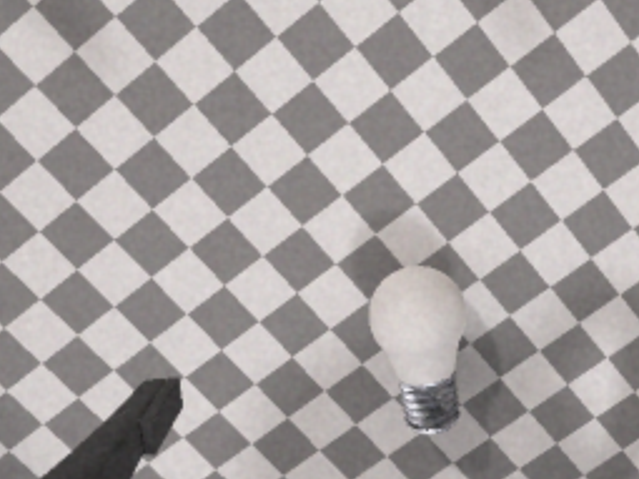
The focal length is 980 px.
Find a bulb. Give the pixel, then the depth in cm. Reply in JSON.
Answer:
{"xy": [422, 342], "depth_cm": 18.8}

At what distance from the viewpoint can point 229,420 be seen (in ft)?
0.727

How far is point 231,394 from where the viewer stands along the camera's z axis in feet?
0.720

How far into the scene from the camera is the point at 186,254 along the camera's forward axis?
0.685 ft

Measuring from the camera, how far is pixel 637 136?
0.189 meters

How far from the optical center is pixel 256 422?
0.221 metres
